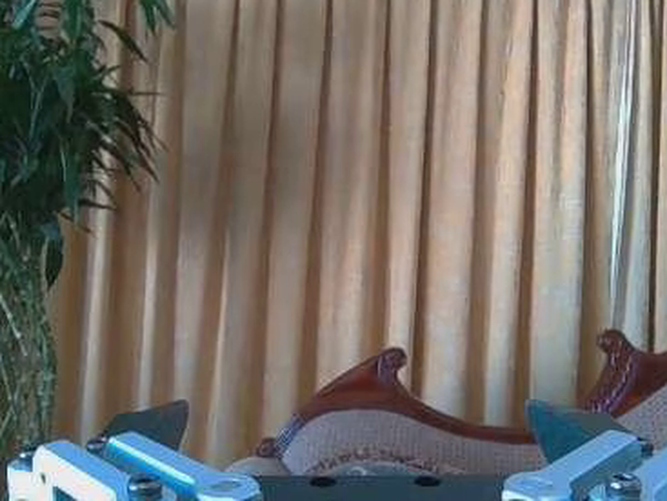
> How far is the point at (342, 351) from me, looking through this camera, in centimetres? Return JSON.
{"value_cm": 240.7}
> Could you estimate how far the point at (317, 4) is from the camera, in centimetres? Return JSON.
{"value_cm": 246.1}
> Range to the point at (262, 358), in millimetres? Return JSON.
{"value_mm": 2464}
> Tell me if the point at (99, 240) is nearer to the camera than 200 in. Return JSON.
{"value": true}
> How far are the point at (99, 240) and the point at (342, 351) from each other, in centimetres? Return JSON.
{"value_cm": 92.9}
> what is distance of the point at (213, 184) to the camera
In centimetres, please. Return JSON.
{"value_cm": 246.8}
